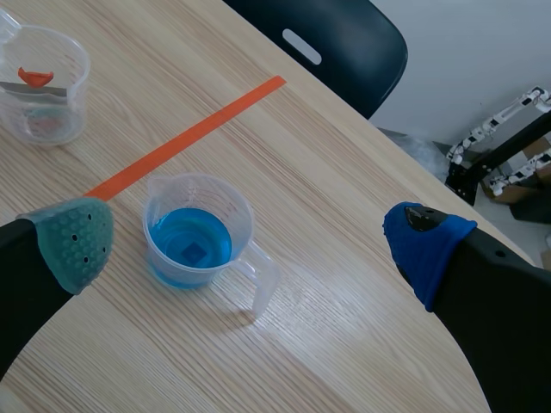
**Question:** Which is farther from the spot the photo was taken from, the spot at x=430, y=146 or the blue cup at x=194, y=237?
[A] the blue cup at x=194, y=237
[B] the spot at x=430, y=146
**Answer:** B

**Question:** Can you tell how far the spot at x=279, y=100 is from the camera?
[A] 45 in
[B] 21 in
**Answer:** B

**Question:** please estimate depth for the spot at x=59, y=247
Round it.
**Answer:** 4 in

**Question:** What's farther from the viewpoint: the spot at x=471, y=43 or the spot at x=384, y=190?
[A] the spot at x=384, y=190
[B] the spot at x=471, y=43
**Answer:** B

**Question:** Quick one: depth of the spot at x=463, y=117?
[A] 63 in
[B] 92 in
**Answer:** A

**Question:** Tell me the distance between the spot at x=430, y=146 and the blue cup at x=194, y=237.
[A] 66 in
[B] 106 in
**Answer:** A

